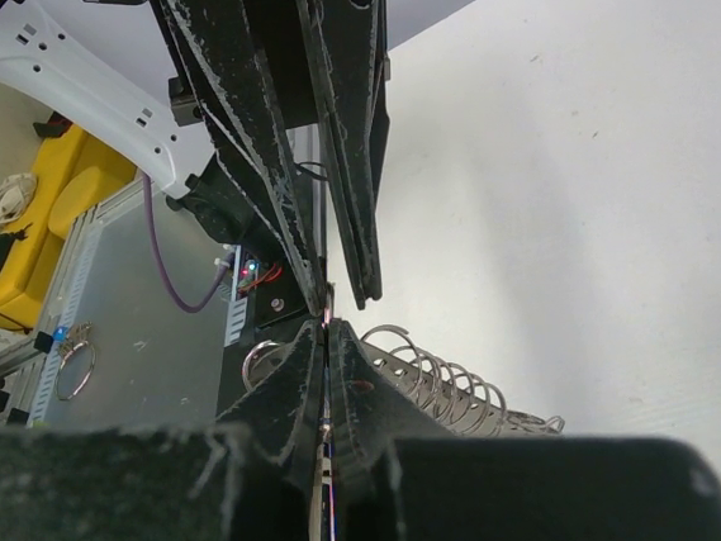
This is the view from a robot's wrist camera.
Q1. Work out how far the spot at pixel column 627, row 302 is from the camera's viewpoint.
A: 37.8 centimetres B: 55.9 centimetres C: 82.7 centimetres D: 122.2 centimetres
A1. A

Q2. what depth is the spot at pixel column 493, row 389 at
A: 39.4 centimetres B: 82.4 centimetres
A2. A

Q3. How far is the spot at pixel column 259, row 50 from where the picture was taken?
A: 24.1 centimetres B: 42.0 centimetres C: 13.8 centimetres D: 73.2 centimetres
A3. C

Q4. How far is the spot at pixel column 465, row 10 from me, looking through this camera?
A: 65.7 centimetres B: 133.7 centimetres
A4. A

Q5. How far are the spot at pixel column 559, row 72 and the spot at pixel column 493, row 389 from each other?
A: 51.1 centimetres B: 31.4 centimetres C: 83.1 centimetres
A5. B

